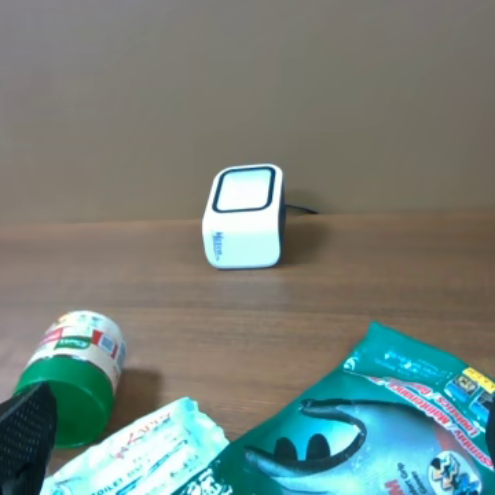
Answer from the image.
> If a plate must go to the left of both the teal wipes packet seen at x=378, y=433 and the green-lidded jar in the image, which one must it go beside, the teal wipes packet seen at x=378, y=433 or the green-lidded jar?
the green-lidded jar
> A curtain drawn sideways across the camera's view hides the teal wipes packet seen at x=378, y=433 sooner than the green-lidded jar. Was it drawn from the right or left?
right
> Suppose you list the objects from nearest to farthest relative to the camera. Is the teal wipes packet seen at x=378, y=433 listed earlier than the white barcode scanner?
yes
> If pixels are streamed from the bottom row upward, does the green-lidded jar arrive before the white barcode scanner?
yes
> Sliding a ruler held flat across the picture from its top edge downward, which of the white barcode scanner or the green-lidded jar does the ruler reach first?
the white barcode scanner
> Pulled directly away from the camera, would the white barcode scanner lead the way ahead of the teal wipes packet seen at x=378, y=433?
yes
